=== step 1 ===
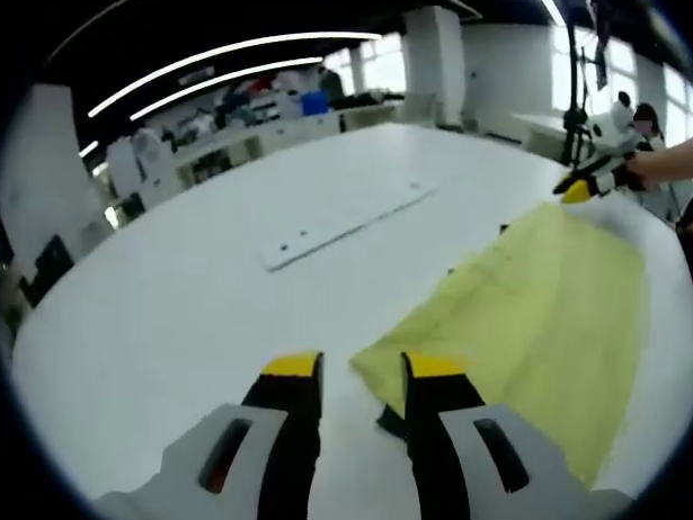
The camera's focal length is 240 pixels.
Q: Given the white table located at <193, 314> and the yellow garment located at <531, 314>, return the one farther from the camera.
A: The white table.
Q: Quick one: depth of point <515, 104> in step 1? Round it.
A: 2.6 m.
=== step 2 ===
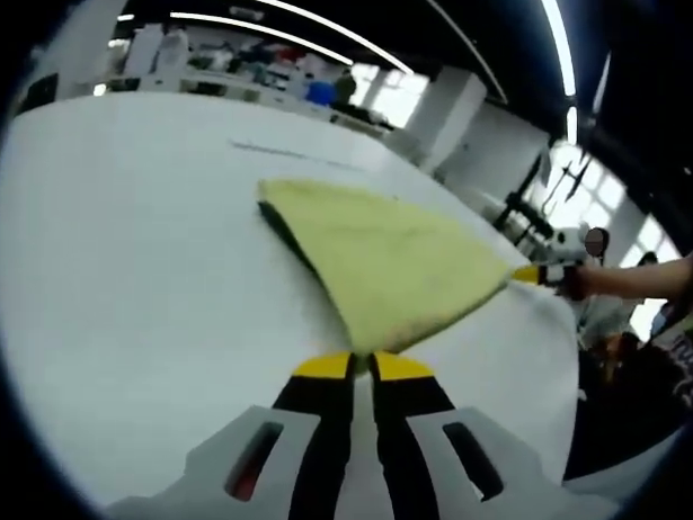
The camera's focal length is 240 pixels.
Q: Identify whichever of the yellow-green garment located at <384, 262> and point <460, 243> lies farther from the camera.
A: Point <460, 243>.
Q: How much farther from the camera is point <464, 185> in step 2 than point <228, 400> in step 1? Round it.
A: 3.9 m.
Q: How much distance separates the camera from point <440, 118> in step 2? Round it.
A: 3.3 m.
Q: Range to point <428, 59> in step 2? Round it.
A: 3.3 m.
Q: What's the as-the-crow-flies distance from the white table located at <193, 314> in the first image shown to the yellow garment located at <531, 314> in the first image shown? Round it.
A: 0.3 m.
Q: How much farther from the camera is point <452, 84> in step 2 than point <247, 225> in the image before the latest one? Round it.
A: 2.7 m.
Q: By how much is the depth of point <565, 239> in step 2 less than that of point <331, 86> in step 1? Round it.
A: 3.2 m.
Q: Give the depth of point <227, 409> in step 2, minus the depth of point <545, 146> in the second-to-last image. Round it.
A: -1.1 m.
